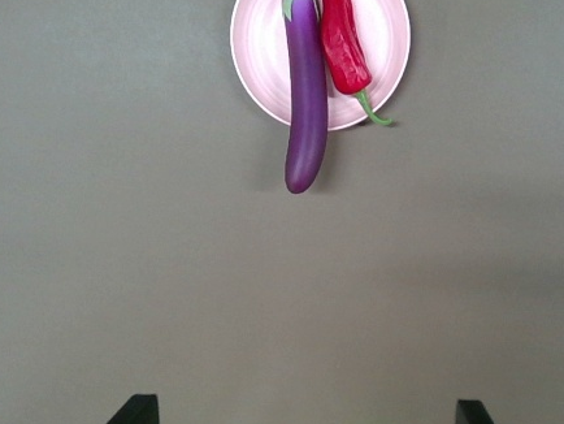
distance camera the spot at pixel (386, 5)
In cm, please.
roughly 55.7 centimeters

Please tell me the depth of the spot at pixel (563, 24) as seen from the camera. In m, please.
roughly 0.543 meters

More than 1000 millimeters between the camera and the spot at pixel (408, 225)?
no

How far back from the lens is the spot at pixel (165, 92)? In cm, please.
roughly 62.4 centimeters

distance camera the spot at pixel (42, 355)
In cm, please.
roughly 72.2 centimeters

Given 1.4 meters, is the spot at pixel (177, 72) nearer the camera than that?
yes

